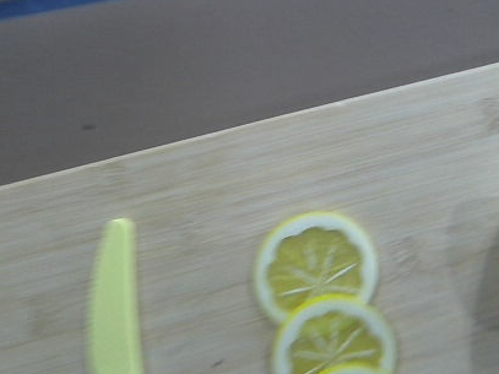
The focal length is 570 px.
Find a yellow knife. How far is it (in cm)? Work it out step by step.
Pixel: (114, 357)
Opposite edges: (88, 322), (138, 318)
Apparent span = √((138 − 88)² + (322 − 318)²) = 50 px
Physical span ≈ 2.3 cm
Distance from the camera = focal length × physical span ÷ apparent span = 570 × 2.3 ÷ 50 = 26.2 cm
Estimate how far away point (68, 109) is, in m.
0.287
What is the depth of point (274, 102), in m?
0.295
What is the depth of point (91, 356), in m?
0.268
